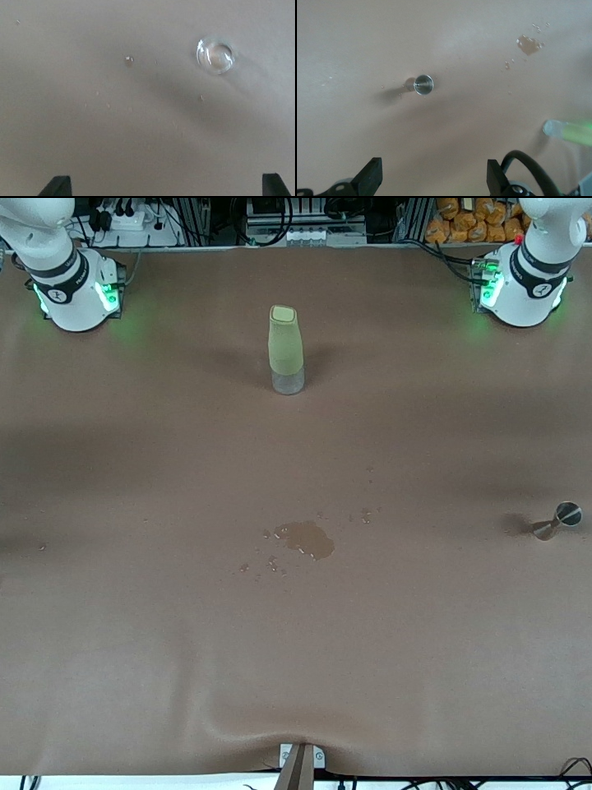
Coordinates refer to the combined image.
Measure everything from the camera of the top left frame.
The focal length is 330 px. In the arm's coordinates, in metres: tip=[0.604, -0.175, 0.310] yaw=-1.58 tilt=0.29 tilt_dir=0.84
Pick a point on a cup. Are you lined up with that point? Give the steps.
Cup: at (215, 56)
Spot straight below the gripper: (229, 116)
Error right in the picture ≈ -0.019 m
Error up in the picture ≈ 0.090 m
Picture right, in the arm's axes = (cos(yaw), sin(yaw)) = (cos(-1.58), sin(-1.58)) = (-0.009, -1.000)
Picture up, in the arm's axes = (-sin(yaw), cos(yaw)) = (1.000, -0.009)
Move = error right * picture right + error up * picture up = -0.019 * (-0.009, -1.000) + 0.090 * (1.000, -0.009) = (0.090, 0.018) m
Target = tip + move = (0.604, -0.175) + (0.090, 0.018) = (0.694, -0.157) m
Length of the move = sqrt(0.090^2 + 0.018^2) = 0.092 m
Lined up (within 0.02 m)? 0.092 >= 0.02, so no
